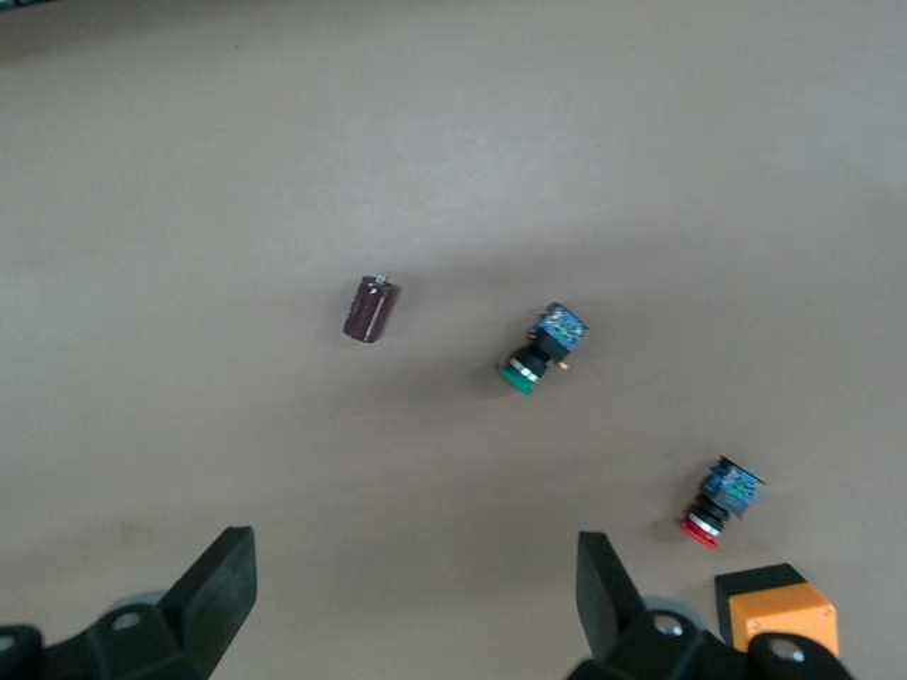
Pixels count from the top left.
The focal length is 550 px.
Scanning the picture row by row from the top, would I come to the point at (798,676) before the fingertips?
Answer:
No.
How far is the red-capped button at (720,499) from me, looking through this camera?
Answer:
Looks like 49.1 centimetres.
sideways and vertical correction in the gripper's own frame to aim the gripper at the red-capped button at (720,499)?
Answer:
Go 25.1 centimetres to the right and 11.9 centimetres down.
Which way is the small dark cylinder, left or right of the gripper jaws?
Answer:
Left.
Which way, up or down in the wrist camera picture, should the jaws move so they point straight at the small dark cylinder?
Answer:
Up from the camera's view.
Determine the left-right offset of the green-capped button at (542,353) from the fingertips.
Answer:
Should be 8.6 centimetres to the right.
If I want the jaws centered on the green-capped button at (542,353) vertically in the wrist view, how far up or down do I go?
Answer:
Just 1.5 centimetres up.
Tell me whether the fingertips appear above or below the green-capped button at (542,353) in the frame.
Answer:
The fingertips appear below the green-capped button at (542,353) in the frame.
